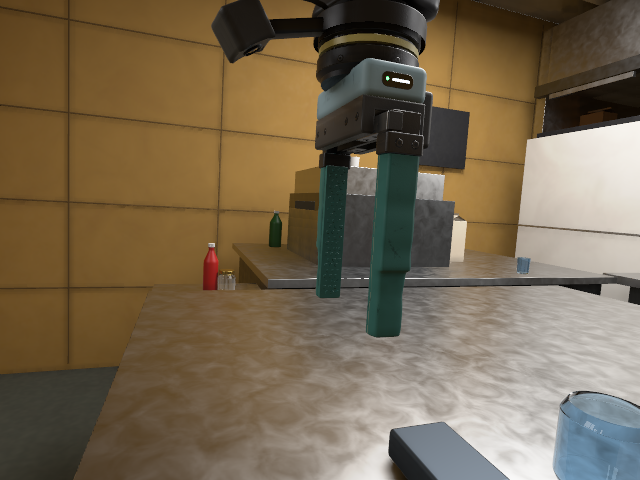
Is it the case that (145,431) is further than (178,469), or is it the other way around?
(145,431)

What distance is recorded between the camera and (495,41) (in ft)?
12.06

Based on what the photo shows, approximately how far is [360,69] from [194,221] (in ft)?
9.66

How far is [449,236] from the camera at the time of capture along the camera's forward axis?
2.31 m

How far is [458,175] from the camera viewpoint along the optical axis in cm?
370.0

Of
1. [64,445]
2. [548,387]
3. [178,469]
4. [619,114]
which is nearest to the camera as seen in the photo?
[178,469]

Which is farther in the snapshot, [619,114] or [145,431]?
[619,114]

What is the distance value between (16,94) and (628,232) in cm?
412.0

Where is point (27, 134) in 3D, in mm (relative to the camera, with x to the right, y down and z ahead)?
(-1931, -696, 2594)

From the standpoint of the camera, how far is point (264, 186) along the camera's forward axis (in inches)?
123.17

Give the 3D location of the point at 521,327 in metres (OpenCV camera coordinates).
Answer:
(0.613, 0.266, 1.195)

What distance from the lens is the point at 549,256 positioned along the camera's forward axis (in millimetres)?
3173

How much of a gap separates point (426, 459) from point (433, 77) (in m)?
3.60

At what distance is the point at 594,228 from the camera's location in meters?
2.83

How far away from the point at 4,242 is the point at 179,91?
5.108 ft

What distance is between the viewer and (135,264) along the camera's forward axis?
2.89m

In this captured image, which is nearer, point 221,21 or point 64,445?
point 221,21

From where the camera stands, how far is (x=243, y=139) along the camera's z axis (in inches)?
119.64

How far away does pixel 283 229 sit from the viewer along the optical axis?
321.5cm

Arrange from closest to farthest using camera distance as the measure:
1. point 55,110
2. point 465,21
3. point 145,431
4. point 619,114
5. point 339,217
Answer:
point 339,217 < point 145,431 < point 55,110 < point 465,21 < point 619,114

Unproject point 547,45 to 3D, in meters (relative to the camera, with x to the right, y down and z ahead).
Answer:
(2.081, -1.779, 3.594)

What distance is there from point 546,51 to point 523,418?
3974mm

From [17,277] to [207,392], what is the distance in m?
2.71
